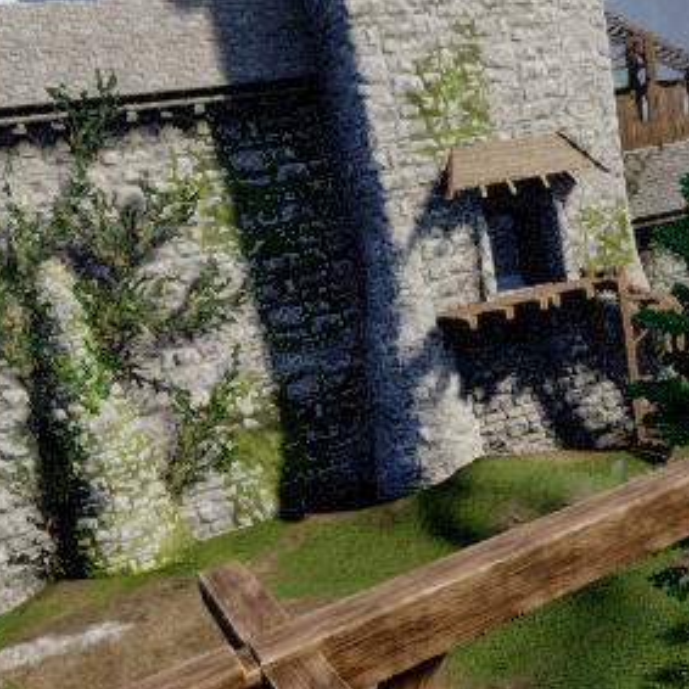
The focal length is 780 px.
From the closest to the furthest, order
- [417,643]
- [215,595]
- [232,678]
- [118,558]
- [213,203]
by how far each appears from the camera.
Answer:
1. [232,678]
2. [417,643]
3. [215,595]
4. [118,558]
5. [213,203]

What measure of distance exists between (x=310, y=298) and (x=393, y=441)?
5.60 meters

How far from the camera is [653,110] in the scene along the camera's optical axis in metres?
31.5

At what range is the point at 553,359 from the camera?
27509mm

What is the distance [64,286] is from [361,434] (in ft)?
34.9

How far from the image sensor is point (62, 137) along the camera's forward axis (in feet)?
78.1

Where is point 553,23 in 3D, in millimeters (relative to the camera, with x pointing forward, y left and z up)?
(26388, -7052, 10543)

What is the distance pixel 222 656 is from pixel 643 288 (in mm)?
25454

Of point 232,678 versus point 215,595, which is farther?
point 215,595

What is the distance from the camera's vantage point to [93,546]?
928 inches

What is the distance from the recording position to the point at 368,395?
1095 inches

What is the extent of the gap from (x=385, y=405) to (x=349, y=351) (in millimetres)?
2799

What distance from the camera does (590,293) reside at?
81.2ft

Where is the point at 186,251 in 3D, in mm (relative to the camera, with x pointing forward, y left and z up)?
(25322, 4774, 2737)

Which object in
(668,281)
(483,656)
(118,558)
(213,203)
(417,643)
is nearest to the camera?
(417,643)

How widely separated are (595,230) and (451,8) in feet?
28.6

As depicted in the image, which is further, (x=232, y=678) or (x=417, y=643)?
(x=417, y=643)

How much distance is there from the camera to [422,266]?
25.0m

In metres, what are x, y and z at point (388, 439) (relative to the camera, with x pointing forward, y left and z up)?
(25.97, -1.54, -3.26)

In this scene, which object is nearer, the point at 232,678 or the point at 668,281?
the point at 232,678

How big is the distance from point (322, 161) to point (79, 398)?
1082cm

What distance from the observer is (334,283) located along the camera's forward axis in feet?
89.1

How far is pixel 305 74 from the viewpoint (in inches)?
1022
